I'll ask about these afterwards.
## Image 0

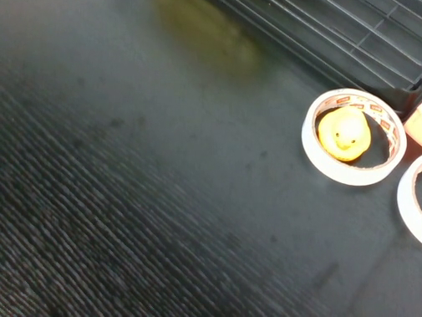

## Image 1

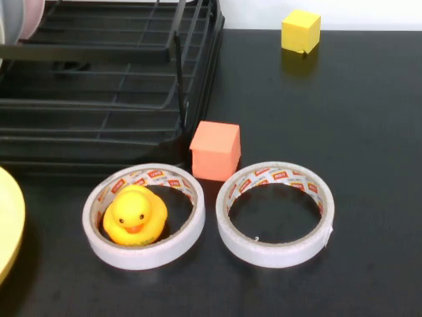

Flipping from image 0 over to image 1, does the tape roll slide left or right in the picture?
left
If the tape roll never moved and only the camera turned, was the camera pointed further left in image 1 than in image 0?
no
